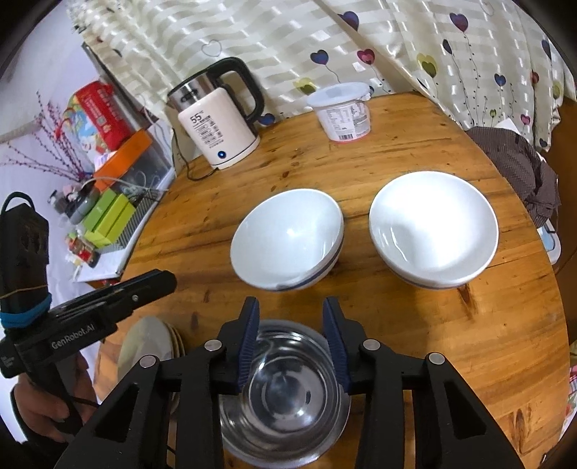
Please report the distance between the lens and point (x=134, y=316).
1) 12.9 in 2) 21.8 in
1) 12.9 in
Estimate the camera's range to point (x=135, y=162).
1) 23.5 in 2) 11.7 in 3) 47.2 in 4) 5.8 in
1) 23.5 in
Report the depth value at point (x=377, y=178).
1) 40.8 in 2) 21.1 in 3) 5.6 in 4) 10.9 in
4) 10.9 in
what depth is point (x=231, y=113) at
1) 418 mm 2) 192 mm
1) 418 mm
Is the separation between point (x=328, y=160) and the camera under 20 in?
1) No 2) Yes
2) Yes
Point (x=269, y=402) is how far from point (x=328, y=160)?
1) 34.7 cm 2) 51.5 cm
1) 34.7 cm
